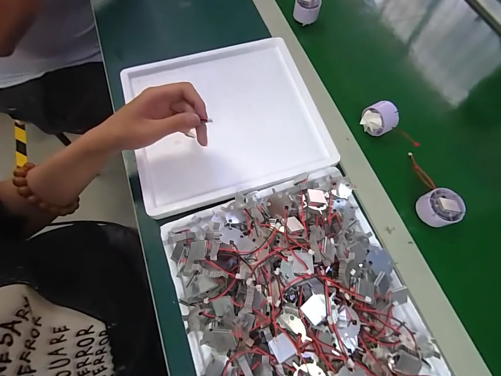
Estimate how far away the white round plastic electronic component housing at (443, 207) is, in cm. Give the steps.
Opposite edges: (415, 208), (466, 208)
True size ≈ 6.8 cm
Size in pixels = 466 − 415 = 51 px
Focal length ≈ 260 px
Depth = focal length × true size ÷ size in pixels = 260 × 6.8 ÷ 51 = 34.7 cm
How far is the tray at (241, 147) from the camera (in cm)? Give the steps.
Opposite edges: (135, 161), (320, 114)
True size ≈ 29.5 cm
Size in pixels = √((320 − 135)² + (161 − 114)²) = 191 px
Depth = focal length × true size ÷ size in pixels = 260 × 29.5 ÷ 191 = 40.2 cm
